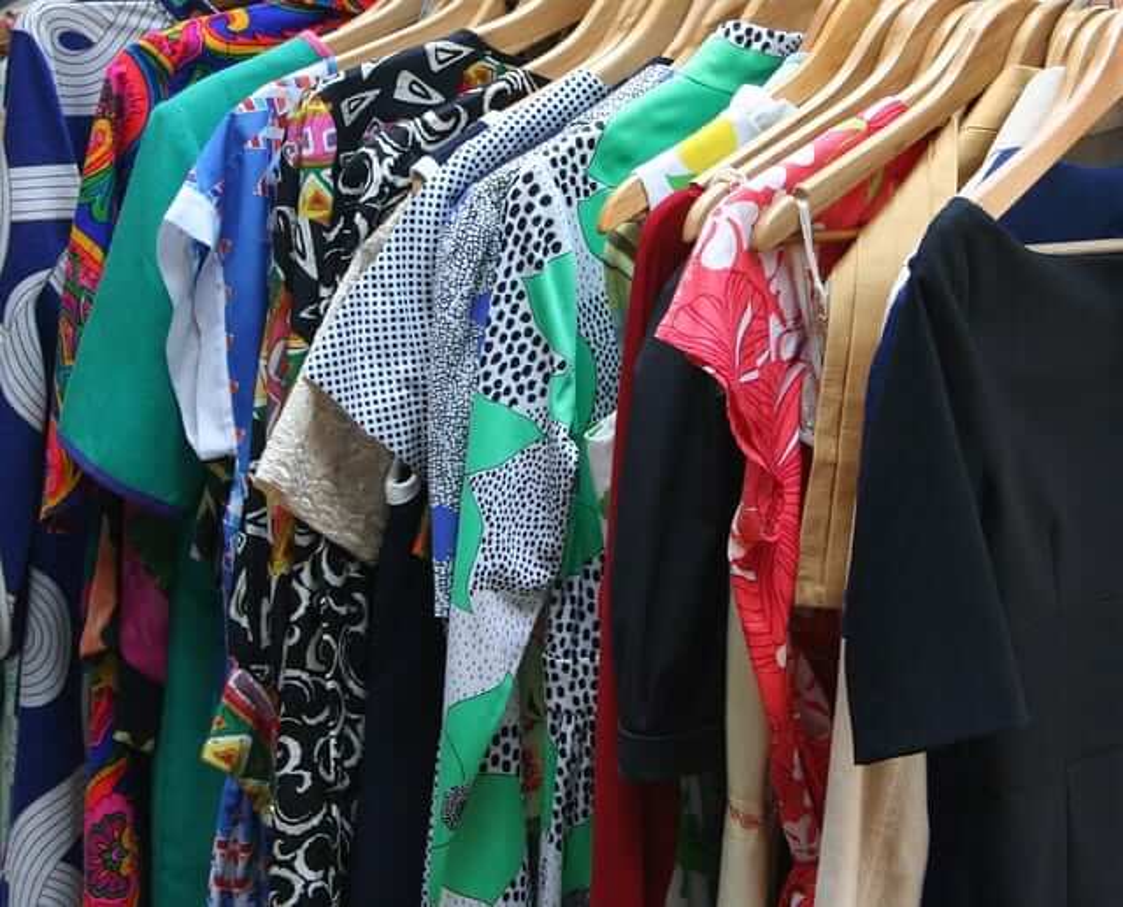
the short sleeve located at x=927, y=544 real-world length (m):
0.32
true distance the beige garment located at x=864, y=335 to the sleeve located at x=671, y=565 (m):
0.22
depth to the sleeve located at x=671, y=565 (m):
1.44
